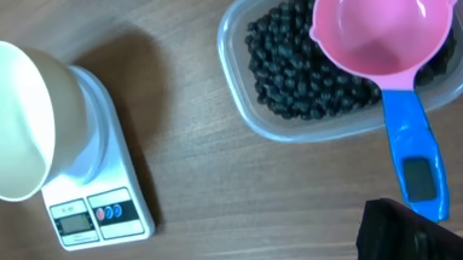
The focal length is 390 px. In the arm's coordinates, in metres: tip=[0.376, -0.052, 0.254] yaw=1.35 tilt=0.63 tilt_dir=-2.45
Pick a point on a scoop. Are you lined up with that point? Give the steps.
Scoop: at (386, 0)
Spot straight below the gripper: (332, 108)
Gap right in the picture ≈ 0.032 m
Gap up in the picture ≈ 0.074 m
Picture right, in the arm's axes = (cos(yaw), sin(yaw)) = (cos(1.35), sin(1.35)) = (0.219, 0.976)
Picture up, in the arm's axes = (-sin(yaw), cos(yaw)) = (-0.976, 0.219)
Move = gap right × picture right + gap up × picture up = 0.032 × (0.219, 0.976) + 0.074 × (-0.976, 0.219) = (-0.065, 0.047) m
New position = tip + move = (0.376, -0.052) + (-0.065, 0.047) = (0.311, -0.005) m
Length of the move = √((-0.065)² + 0.047²) = 0.080 m
Lined up (within 0.02 m)? 0.080 ≥ 0.02, so no
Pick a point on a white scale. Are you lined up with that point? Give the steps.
White scale: at (93, 196)
Spot straight below the gripper: (332, 108)
Gap right in the picture ≈ -0.265 m
Gap up in the picture ≈ -0.129 m
Picture right, in the arm's axes = (cos(yaw), sin(yaw)) = (cos(1.35), sin(1.35)) = (0.219, 0.976)
Picture up, in the arm's axes = (-sin(yaw), cos(yaw)) = (-0.976, 0.219)
Move = gap right × picture right + gap up × picture up = -0.265 × (0.219, 0.976) + (-0.129) × (-0.976, 0.219) = (0.068, -0.287) m
New position = tip + move = (0.376, -0.052) + (0.068, -0.287) = (0.444, -0.339) m
Length of the move = √(0.068² + (-0.287)²) = 0.295 m
Lined up (within 0.02 m)? 0.295 ≥ 0.02, so no
